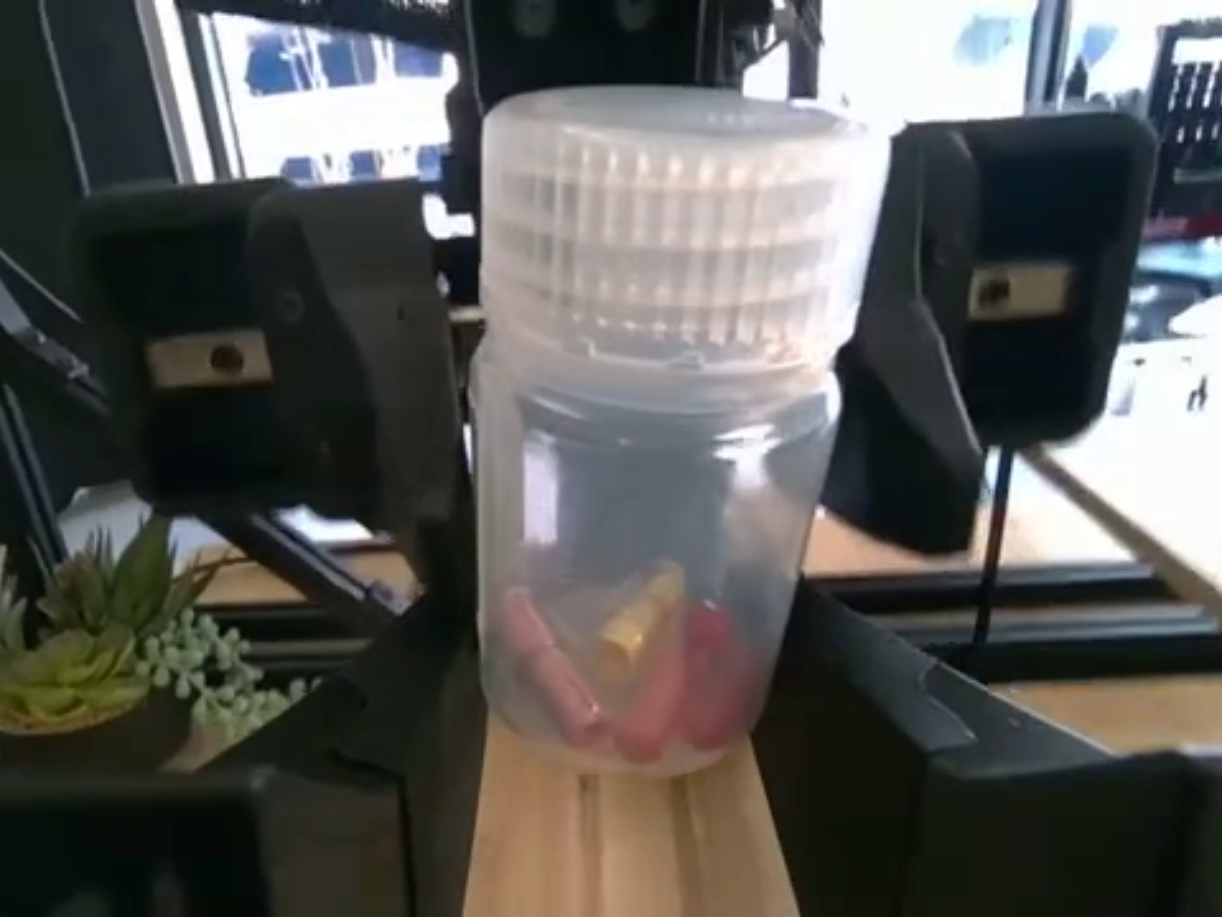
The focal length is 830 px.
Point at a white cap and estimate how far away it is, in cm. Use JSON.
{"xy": [681, 199], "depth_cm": 6.6}
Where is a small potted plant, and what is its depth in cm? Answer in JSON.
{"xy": [115, 671], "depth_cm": 40.2}
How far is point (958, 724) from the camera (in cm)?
6.5
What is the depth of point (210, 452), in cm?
14.3
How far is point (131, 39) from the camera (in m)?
2.717
